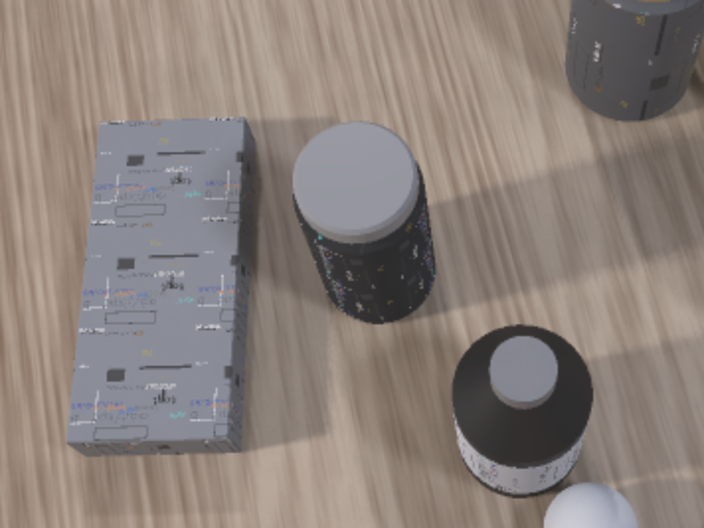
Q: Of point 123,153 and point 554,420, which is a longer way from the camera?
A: Point 123,153.
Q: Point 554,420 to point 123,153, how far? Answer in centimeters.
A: Estimated: 30.5 centimetres.
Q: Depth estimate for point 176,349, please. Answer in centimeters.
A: Roughly 67.2 centimetres.
